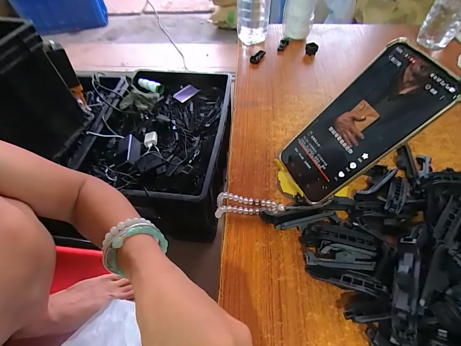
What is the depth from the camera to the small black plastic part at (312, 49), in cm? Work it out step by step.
Edges: (311, 42), (311, 56)
Actual size parallel to the image plane ≈ 2.9 cm
Apparent size = 56 - 42 = 14 px
Focal length ≈ 250 px
Depth = focal length * actual size / apparent size = 250 * 2.9 / 14 = 51.8 cm
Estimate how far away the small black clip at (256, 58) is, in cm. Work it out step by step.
Edges: (262, 50), (251, 63)
Actual size parallel to the image plane ≈ 3.7 cm
Apparent size = sqrt((262 - 251)^2 + (63 - 50)^2) = 17 px
Depth = focal length * actual size / apparent size = 250 * 3.7 / 17 = 54.4 cm
